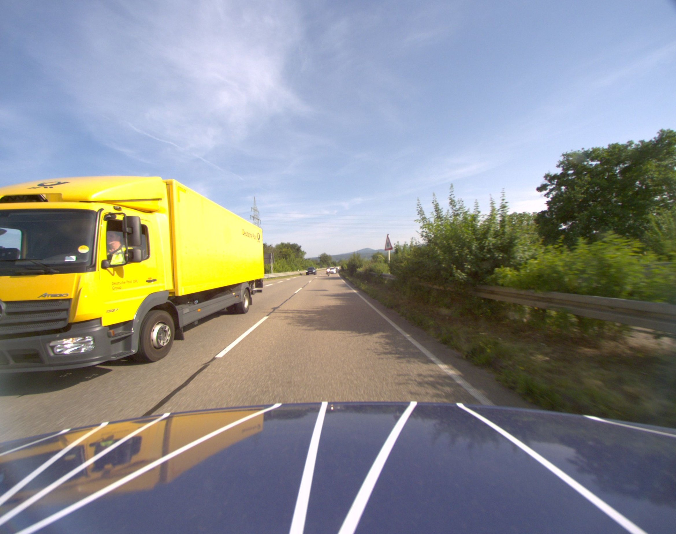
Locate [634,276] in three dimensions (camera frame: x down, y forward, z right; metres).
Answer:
(0.12, 3.46, 3.66)

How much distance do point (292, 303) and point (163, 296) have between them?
306 inches

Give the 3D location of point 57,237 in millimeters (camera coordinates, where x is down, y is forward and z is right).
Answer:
(-540, 4644, -5250)

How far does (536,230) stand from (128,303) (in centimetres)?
801

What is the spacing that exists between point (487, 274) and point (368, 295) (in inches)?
339

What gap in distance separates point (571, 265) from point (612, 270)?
0.58m

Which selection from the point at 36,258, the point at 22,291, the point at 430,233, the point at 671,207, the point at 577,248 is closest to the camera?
the point at 22,291

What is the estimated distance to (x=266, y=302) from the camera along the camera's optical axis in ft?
42.3

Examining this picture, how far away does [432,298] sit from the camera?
8.81m

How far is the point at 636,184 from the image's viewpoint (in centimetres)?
2794

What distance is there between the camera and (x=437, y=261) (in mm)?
6741

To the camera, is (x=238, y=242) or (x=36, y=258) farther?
(x=238, y=242)

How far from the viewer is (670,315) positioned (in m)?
3.32

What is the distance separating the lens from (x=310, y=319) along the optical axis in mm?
8436

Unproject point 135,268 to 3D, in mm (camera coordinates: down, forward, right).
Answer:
(28, 3609, -2897)

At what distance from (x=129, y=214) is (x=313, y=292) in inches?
515

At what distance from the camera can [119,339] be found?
377 centimetres

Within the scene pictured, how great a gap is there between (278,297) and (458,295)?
35.5 feet

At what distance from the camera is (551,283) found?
3978mm

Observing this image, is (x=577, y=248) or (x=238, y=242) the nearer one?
(x=577, y=248)

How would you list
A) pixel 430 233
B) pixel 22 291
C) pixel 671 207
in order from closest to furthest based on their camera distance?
pixel 22 291 → pixel 430 233 → pixel 671 207

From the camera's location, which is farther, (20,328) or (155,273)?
(155,273)

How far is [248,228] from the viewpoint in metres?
9.74
